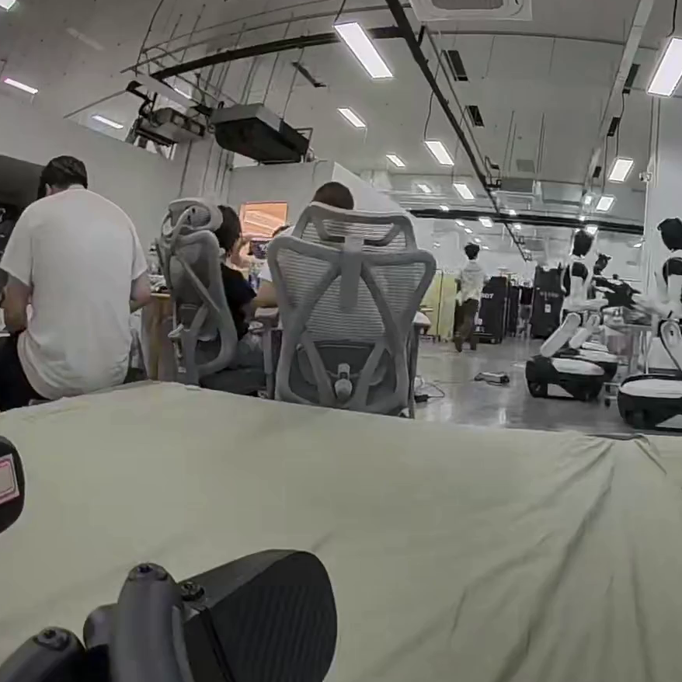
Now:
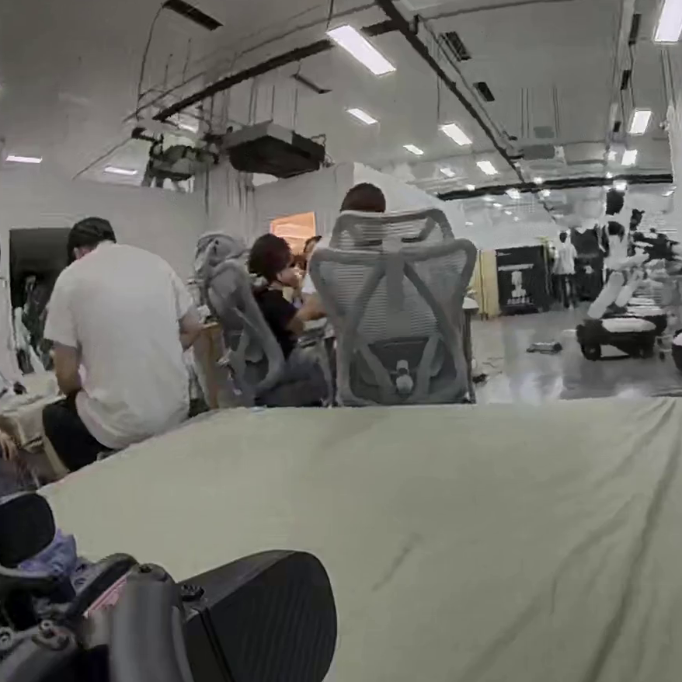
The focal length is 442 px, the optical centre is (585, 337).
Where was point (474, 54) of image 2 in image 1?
[471, 76]
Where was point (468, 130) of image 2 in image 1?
[451, 151]
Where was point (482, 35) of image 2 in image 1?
[483, 58]
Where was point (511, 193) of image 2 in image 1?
[483, 221]
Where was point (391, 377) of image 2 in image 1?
[330, 379]
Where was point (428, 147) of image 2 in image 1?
[409, 161]
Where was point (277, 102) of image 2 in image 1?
[273, 87]
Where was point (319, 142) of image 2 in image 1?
[305, 135]
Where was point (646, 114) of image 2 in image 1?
[628, 163]
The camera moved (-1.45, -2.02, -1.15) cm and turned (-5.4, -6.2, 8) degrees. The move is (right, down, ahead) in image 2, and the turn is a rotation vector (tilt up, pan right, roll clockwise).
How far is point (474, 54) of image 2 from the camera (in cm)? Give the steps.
Match in image 1: (471, 76)
Lens distortion: too large to triangulate
Depth ≈ 583.1 cm
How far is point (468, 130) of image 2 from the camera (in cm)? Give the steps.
Match in image 1: (451, 151)
Lens distortion: too large to triangulate
Depth ≈ 696.3 cm
